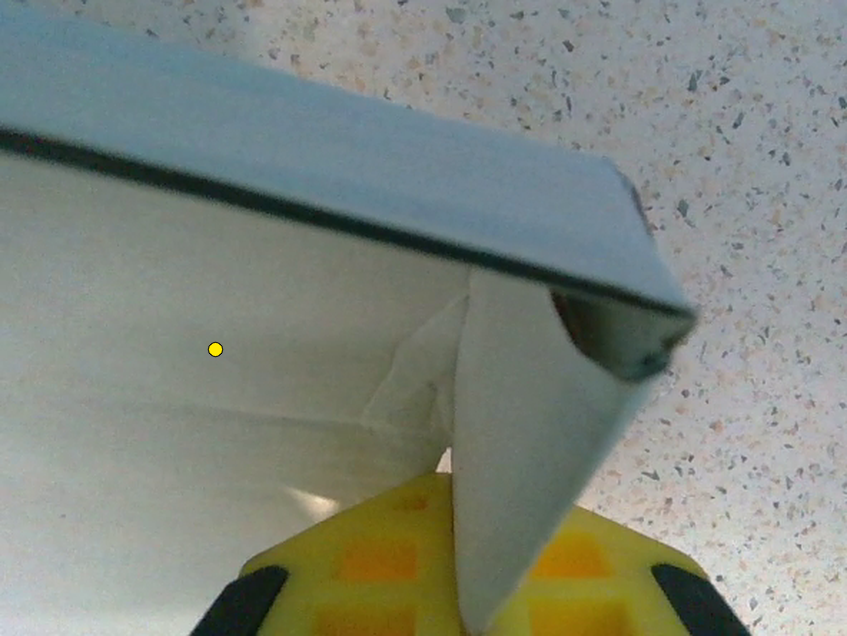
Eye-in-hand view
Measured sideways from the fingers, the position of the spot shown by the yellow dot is 5 centimetres to the left.
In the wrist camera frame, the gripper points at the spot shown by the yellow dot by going up.
